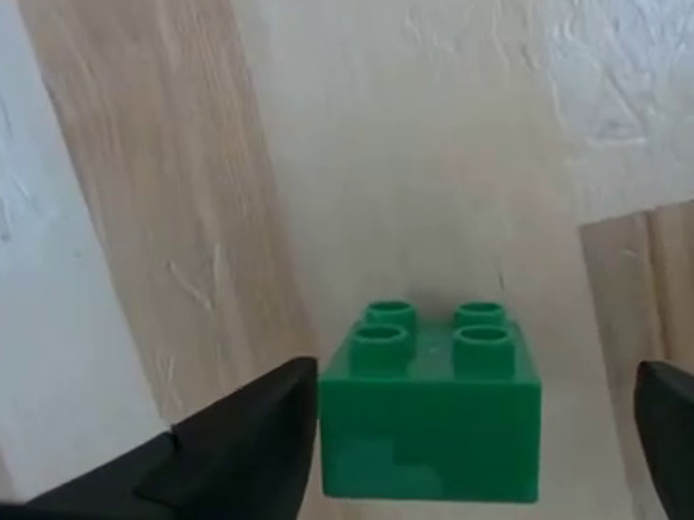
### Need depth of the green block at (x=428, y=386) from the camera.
8.6 centimetres

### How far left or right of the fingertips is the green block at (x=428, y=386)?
Left: 1.0 centimetres

